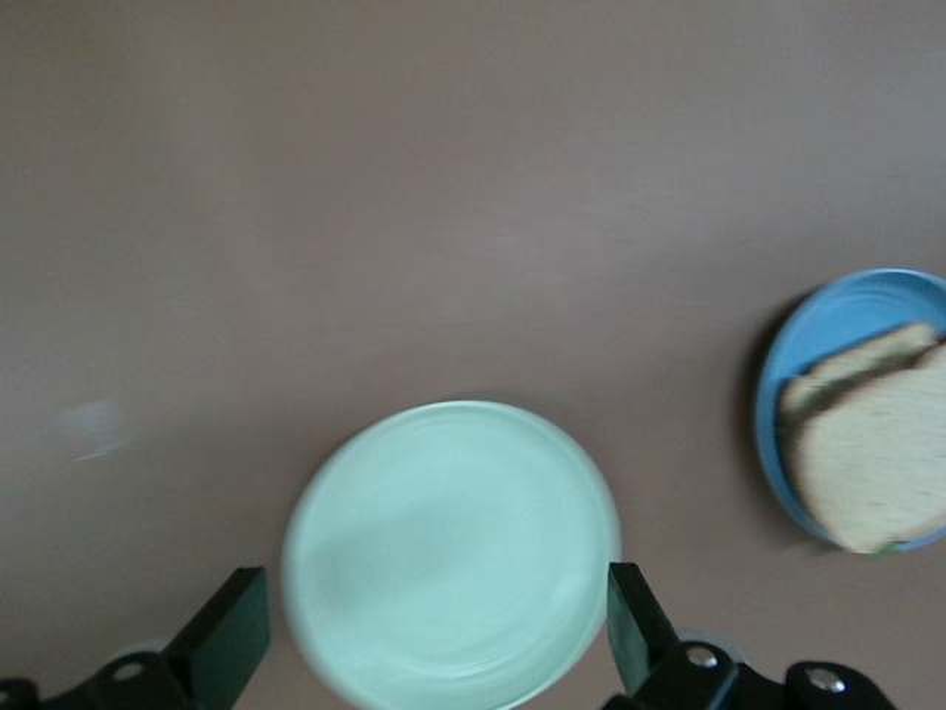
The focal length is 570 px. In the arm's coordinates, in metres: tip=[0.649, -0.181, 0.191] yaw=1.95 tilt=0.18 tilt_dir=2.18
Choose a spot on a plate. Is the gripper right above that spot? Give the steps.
Plate: at (451, 548)
Where the gripper would land: (406, 449)
Gap right in the picture ≈ 0.026 m
Gap up in the picture ≈ -0.066 m
Picture right, in the arm's axes = (cos(yaw), sin(yaw)) = (cos(1.95), sin(1.95)) = (-0.370, 0.929)
Picture up, in the arm's axes = (-sin(yaw), cos(yaw)) = (-0.929, -0.370)
Move = gap right × picture right + gap up × picture up = 0.026 × (-0.370, 0.929) + (-0.066) × (-0.929, -0.370) = (0.052, 0.049) m
Goal = tip + move = (0.649, -0.181) + (0.052, 0.049) = (0.701, -0.132) m
Distance to move = √(0.052² + 0.049²) = 0.071 m
Lined up (within 0.02 m)? 0.071 ≥ 0.02, so no
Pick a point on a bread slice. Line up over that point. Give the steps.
Bread slice: at (865, 459)
Where the gripper would land: (406, 449)
Gap right in the picture ≈ 0.324 m
Gap up in the picture ≈ -0.026 m
Picture right, in the arm's axes = (cos(yaw), sin(yaw)) = (cos(1.95), sin(1.95)) = (-0.370, 0.929)
Picture up, in the arm's axes = (-sin(yaw), cos(yaw)) = (-0.929, -0.370)
Move = gap right × picture right + gap up × picture up = 0.324 × (-0.370, 0.929) + (-0.026) × (-0.929, -0.370) = (-0.096, 0.311) m
Goal = tip + move = (0.649, -0.181) + (-0.096, 0.311) = (0.553, 0.130) m
Distance to move = √((-0.096)² + 0.311²) = 0.325 m
Lined up to begin with (within 0.02 m)? 0.325 ≥ 0.02, so no
